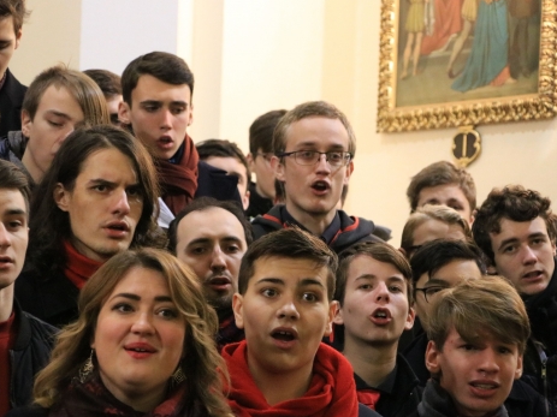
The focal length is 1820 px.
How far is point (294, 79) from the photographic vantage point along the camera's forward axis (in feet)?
43.6

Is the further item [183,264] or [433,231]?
[433,231]

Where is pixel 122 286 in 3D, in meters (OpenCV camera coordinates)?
(-0.43, 0.21, 4.97)

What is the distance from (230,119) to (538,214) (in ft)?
17.6

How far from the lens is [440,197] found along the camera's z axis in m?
8.51

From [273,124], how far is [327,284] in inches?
138

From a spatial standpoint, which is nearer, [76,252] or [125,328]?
[125,328]

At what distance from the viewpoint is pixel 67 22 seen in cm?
1025

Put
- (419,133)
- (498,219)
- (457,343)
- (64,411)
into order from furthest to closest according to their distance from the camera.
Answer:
(419,133), (498,219), (457,343), (64,411)

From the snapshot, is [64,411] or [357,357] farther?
[357,357]

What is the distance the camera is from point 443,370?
5.70 metres

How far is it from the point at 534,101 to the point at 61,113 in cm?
512

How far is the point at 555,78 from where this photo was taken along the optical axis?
11.2 m

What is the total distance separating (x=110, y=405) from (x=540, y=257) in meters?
2.99

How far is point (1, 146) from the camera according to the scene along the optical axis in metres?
7.12

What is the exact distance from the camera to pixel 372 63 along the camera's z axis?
13.4 metres

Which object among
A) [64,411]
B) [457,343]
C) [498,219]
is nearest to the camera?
[64,411]

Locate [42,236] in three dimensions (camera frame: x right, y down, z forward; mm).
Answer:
(-787, 92, 6071)

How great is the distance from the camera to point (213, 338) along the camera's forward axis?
5.61 m

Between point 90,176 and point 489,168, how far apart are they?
238 inches

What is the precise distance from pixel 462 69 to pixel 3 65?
17.7 ft

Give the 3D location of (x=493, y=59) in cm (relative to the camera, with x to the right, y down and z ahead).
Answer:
(141, -98, 1192)

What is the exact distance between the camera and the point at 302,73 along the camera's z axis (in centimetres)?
1341
